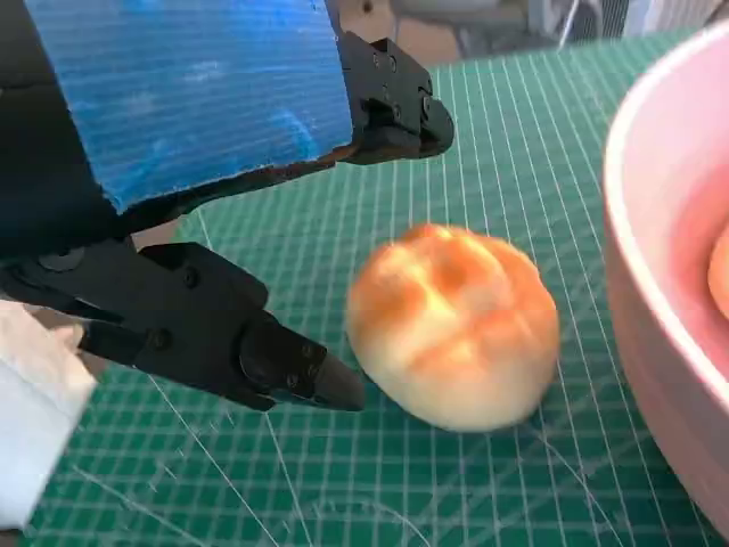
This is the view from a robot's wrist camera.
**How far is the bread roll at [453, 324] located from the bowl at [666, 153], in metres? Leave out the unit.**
0.082

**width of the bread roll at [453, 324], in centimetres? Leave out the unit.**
7.6

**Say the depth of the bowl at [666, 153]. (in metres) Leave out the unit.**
0.132

